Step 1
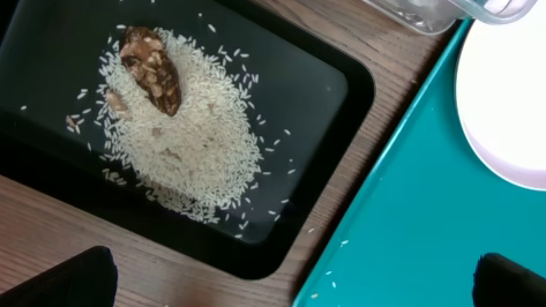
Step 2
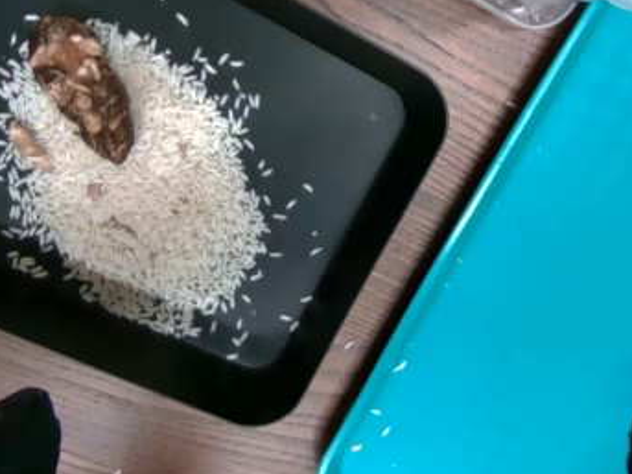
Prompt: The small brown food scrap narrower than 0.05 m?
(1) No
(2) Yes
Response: (2) Yes

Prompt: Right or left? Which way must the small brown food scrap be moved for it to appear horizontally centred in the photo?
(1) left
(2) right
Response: (2) right

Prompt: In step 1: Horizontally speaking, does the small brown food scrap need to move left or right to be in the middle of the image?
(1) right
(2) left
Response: (1) right

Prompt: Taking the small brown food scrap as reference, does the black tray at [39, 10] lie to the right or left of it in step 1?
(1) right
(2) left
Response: (2) left

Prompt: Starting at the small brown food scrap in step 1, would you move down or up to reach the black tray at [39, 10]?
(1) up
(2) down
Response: (1) up

